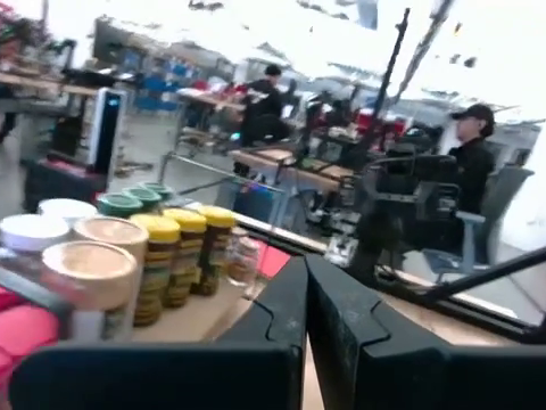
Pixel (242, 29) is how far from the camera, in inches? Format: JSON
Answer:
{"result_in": 162.7}
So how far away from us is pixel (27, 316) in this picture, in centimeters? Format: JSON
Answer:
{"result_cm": 23.4}
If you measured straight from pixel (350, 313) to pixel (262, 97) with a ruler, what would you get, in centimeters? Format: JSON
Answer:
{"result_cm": 342.1}
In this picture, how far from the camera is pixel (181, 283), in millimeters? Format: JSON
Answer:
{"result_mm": 418}
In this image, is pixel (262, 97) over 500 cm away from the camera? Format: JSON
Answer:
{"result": false}
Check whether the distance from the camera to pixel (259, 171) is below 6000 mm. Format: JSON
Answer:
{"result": true}
